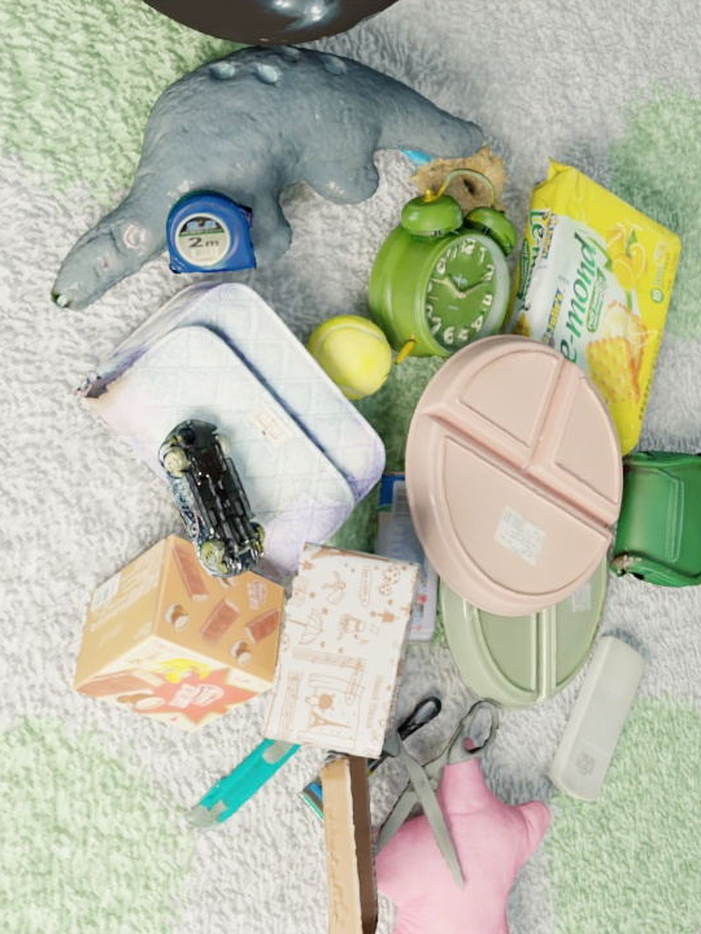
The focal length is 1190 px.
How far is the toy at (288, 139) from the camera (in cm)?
84.5
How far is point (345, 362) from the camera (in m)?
0.876
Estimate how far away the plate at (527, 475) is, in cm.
96.1
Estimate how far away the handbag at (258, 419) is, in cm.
83.8
